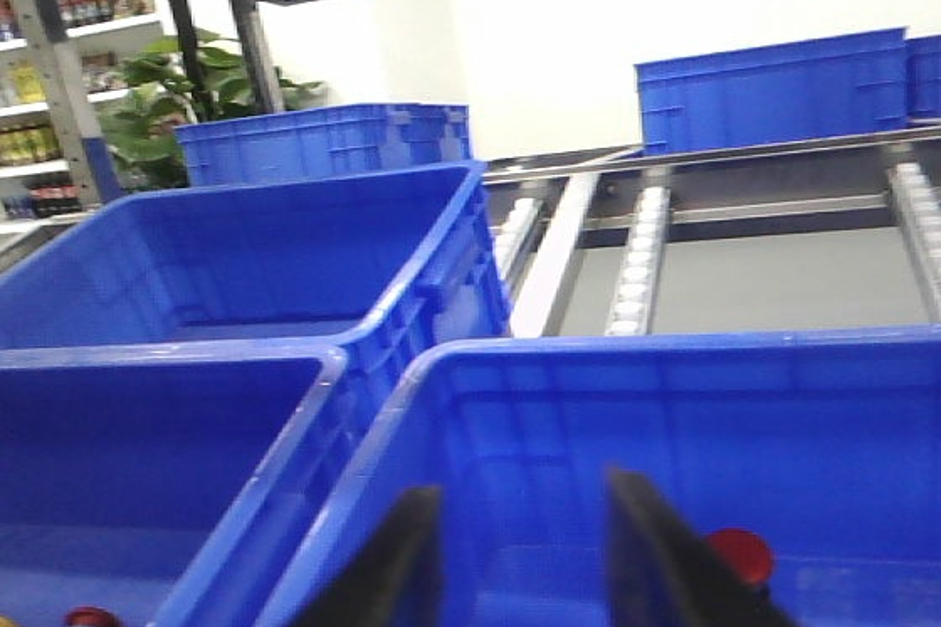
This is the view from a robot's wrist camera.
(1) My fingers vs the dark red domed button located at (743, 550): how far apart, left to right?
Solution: For the dark red domed button located at (743, 550): 4.7 in to the right.
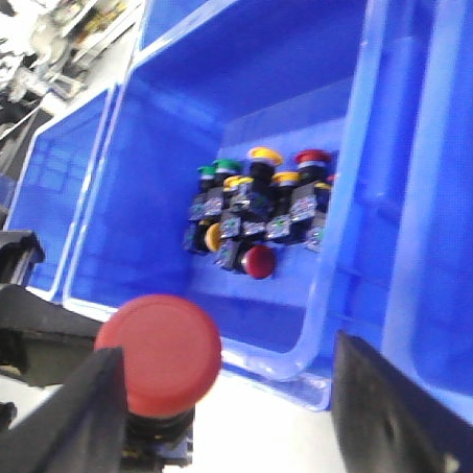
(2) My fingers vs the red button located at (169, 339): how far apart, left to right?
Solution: For the red button located at (169, 339): 0.7 in to the left.
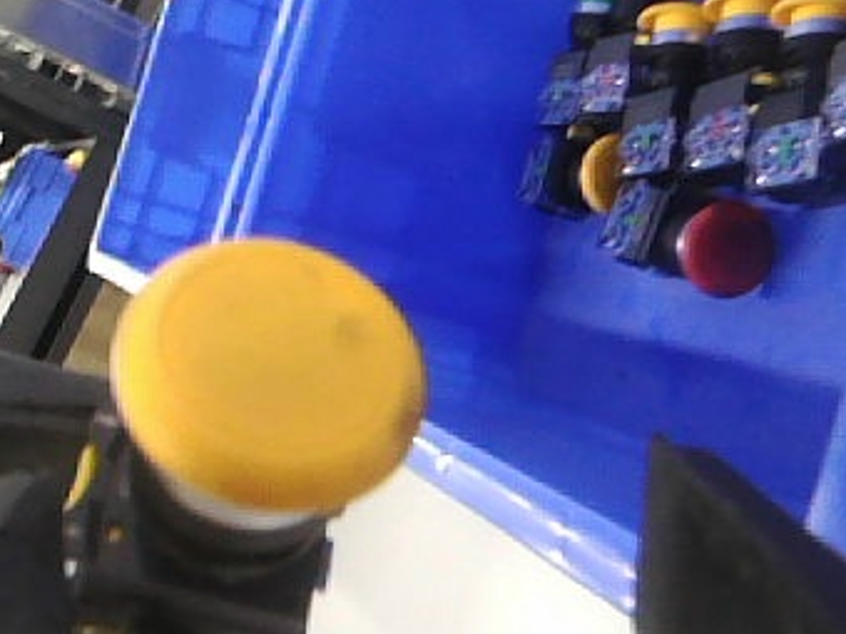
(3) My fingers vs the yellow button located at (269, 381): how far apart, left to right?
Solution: For the yellow button located at (269, 381): 0.4 in to the left.
